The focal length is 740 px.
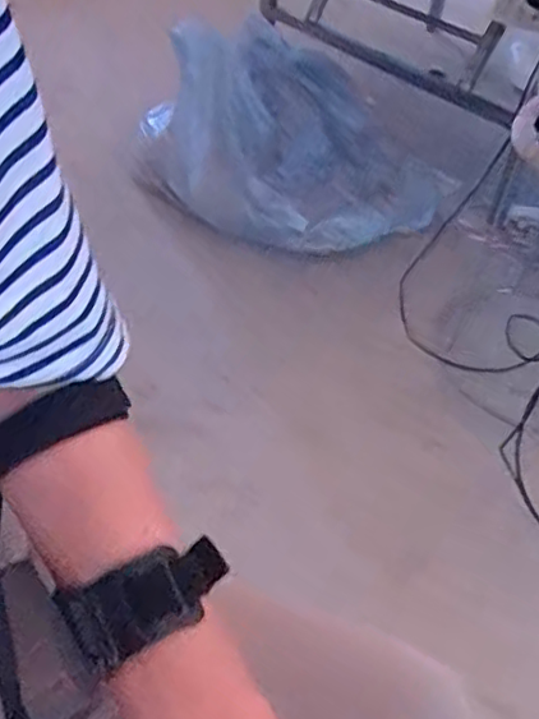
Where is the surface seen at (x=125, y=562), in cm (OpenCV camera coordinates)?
(-6.3, 9.0, 32.4)

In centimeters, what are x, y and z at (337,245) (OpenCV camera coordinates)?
(13.0, -21.6, 140.2)

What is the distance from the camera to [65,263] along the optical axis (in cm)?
29.2

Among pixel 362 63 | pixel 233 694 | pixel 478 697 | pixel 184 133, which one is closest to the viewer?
pixel 233 694

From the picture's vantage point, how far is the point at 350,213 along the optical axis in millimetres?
1419

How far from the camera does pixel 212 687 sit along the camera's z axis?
31.0 cm

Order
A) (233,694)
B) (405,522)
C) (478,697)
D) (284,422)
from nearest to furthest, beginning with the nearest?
(233,694) < (478,697) < (405,522) < (284,422)

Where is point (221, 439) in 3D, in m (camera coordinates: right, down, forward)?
(-0.073, 0.123, 1.125)

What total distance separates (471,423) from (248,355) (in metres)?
0.39

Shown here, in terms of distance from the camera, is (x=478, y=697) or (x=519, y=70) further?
(x=519, y=70)

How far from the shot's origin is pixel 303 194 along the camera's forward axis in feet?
4.61

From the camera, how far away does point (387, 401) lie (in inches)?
49.33

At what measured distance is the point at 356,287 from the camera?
1356 mm

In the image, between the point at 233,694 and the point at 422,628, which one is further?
the point at 422,628

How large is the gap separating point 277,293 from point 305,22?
0.70 metres

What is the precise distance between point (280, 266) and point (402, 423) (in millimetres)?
398

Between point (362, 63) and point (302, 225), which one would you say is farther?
point (362, 63)

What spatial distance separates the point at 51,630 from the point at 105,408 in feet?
0.32

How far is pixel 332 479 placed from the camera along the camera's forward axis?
1100mm

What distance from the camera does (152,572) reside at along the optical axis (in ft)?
1.05

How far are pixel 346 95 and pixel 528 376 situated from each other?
0.72m

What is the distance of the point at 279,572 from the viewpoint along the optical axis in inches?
39.59

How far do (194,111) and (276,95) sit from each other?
0.16m
